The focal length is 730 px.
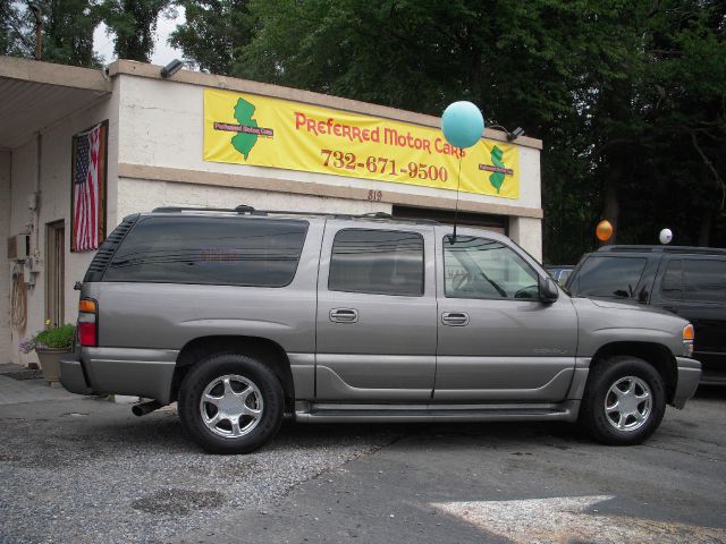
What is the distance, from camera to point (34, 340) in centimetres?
987

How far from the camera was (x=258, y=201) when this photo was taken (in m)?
10.4

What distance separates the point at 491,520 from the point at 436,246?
8.27ft

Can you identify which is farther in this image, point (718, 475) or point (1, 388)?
point (1, 388)

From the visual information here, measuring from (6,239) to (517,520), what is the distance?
11425 mm

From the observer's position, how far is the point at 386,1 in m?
20.4

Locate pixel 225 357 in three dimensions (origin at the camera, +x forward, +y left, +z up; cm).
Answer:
(564, 106, -66)

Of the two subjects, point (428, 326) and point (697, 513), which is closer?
point (697, 513)

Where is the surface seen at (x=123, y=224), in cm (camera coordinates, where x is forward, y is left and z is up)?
(586, 191, 38)

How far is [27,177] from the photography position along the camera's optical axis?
12148 mm

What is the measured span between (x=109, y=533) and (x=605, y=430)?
421cm

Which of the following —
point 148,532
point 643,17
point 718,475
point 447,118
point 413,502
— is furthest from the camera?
point 643,17

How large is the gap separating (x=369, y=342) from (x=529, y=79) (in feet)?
56.2

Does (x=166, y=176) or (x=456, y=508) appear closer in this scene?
(x=456, y=508)

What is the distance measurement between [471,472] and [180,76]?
6.62 meters

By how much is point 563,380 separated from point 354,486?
87.4 inches

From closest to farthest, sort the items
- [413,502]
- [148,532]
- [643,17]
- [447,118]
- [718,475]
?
1. [148,532]
2. [413,502]
3. [718,475]
4. [447,118]
5. [643,17]

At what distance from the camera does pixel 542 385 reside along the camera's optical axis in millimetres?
6148

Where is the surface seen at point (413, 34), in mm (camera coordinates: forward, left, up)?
(21938, -1508, 7098)

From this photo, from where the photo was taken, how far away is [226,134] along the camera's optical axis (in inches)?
396

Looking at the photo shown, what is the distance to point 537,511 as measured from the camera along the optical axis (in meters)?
4.52

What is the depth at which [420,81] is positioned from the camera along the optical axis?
22062mm

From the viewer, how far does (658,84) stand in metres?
23.2
